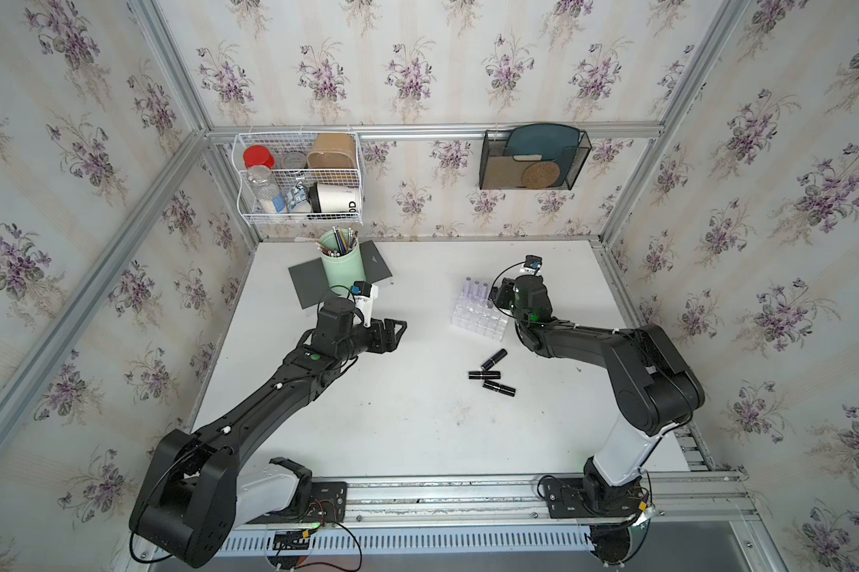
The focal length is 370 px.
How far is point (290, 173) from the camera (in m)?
0.94
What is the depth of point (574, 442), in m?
0.84
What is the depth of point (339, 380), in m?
0.73
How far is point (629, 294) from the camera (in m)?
1.15
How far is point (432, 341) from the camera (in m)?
1.02
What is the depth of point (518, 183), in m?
1.02
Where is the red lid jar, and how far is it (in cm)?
(254, 154), 93.8 cm
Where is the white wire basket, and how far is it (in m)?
(305, 177), 0.961 m
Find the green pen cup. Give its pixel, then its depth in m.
(341, 254), 0.919 m
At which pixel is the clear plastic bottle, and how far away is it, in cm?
(261, 181), 85.9 cm
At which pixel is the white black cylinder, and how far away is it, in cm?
(322, 198), 93.6 cm
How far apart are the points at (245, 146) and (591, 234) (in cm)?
111.4
